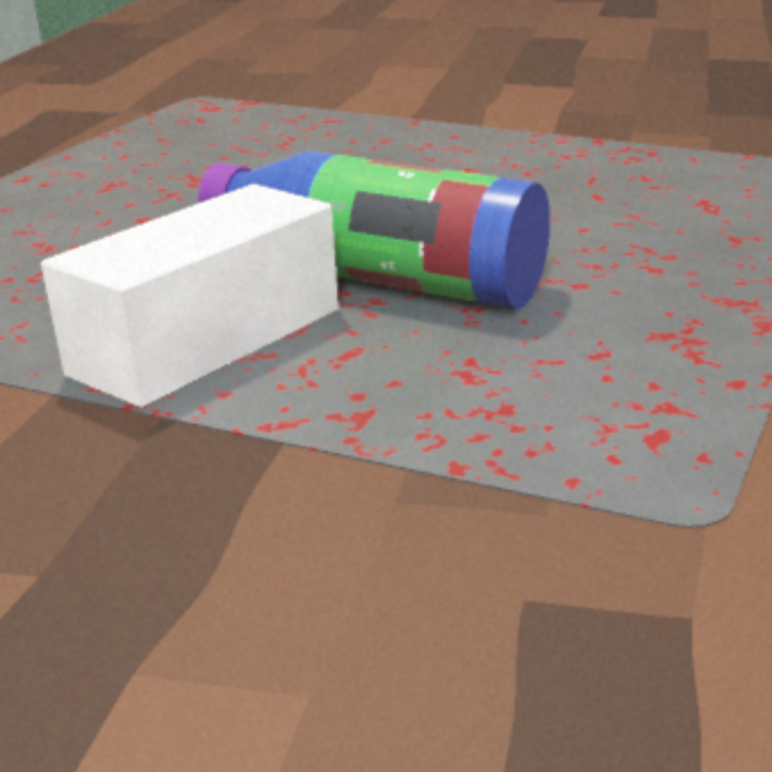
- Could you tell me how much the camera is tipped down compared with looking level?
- 27 degrees.
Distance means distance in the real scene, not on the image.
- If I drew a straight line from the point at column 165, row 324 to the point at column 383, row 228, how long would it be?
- 10.7 cm.
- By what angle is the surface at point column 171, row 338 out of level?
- 90 degrees.
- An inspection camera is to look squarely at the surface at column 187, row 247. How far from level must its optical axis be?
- 89 degrees.
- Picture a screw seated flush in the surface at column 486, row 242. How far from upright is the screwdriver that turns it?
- 70 degrees.
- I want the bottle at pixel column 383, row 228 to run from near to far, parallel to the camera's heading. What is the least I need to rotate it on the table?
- 61 degrees.
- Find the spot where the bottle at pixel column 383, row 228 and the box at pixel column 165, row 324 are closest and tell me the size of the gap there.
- 0.5 cm.
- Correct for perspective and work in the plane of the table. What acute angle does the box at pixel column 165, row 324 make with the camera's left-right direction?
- 51 degrees.
